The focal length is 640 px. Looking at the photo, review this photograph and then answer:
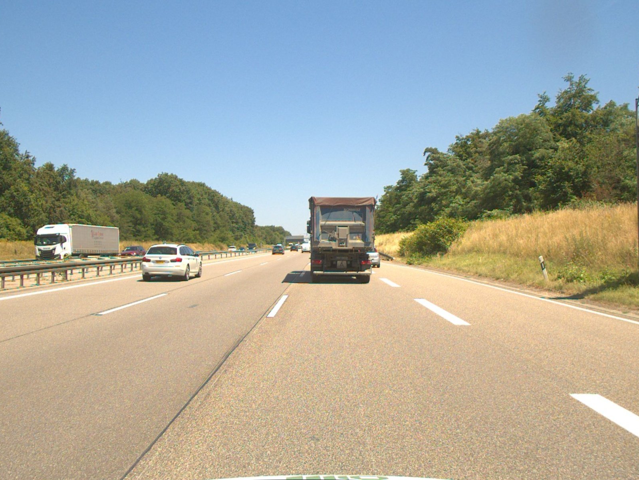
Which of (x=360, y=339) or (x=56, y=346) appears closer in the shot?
(x=56, y=346)

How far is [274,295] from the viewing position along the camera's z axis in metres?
19.7

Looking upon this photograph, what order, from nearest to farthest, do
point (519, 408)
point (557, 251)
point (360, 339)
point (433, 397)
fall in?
point (519, 408)
point (433, 397)
point (360, 339)
point (557, 251)

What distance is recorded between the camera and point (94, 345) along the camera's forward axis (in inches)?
388

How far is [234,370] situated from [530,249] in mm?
25762

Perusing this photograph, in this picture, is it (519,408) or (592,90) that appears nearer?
(519,408)

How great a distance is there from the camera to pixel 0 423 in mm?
5611

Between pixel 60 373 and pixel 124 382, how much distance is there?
1.11 metres

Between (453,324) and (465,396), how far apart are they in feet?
20.4

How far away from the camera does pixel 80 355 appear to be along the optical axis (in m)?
8.96

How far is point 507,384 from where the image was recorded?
7318 millimetres

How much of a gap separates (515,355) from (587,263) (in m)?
15.7

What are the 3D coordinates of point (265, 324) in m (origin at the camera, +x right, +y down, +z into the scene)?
(-1.05, 1.57, 12.59)

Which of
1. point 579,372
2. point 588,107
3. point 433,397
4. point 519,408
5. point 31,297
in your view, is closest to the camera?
point 519,408

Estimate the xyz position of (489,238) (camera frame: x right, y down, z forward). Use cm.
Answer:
(1035, -8, 3968)

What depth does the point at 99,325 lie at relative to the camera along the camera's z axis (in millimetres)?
12307

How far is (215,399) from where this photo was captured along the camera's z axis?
6459 millimetres

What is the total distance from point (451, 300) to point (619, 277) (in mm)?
5912

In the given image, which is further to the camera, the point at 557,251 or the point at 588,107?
the point at 588,107

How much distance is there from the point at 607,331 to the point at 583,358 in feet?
10.4

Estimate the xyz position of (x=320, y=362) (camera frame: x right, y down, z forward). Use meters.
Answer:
(0.01, 1.55, 8.61)

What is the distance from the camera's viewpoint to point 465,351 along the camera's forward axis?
9.56m

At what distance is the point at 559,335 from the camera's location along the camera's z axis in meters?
11.3
